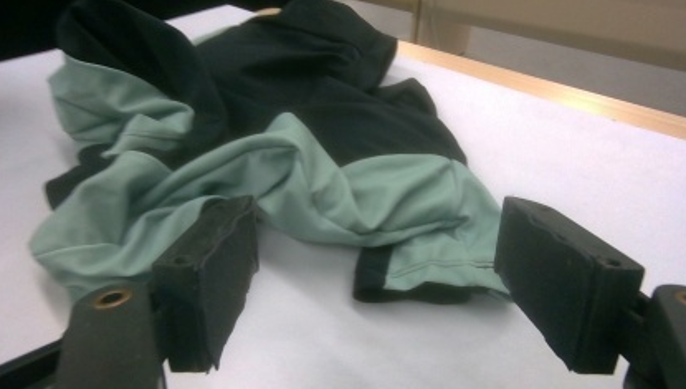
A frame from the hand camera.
1. How far does the spot seen at (417, 268) lie from the point of view of this shot? Tell me briefly.
I'd say 7.5 in.
2. What is the distance between the camera and pixel (581, 217)? Tell me briefly.
9.4 in or so.
3. Is pixel (43, 288) more than 13 in from where the picture was taken?
no
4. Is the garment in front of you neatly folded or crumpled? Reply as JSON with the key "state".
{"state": "crumpled"}
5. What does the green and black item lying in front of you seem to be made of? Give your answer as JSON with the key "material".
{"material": "fabric"}
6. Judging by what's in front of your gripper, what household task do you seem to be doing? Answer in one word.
Folding
